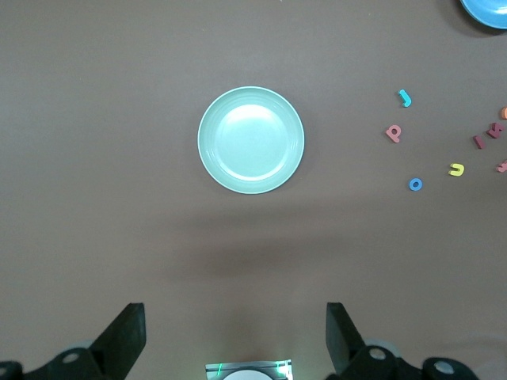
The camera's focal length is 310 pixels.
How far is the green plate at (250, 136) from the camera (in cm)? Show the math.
Physical size: about 19.6 cm
Edge pixels: (251, 86), (251, 193)
Size in the image = 193 - 86 = 107 px
Distance = focal length * physical size / size in the image = 310 * 19.6 / 107 = 56.8 cm
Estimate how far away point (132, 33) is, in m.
0.56
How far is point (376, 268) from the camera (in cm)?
64.1
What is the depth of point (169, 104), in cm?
58.1
